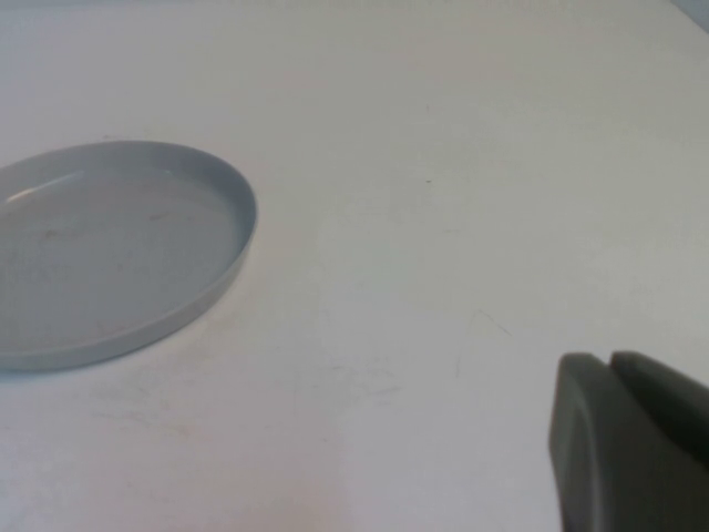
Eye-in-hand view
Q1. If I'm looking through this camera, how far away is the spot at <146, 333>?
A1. 36.0 cm

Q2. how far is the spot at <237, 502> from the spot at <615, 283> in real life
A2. 24.7 cm

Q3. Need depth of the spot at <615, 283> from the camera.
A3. 39.6 cm

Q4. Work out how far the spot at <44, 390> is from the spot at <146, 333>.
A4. 5.7 cm

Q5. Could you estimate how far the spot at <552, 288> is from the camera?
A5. 39.5 cm

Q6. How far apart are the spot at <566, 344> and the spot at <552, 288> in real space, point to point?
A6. 4.5 cm

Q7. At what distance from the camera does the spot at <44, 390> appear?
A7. 34.6 cm

